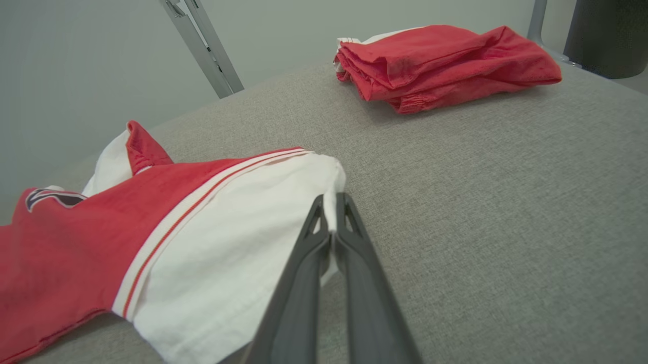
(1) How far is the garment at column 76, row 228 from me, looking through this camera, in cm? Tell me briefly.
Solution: Close to 15.5 cm.
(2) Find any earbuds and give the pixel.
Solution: The camera can't see the earbuds from here.
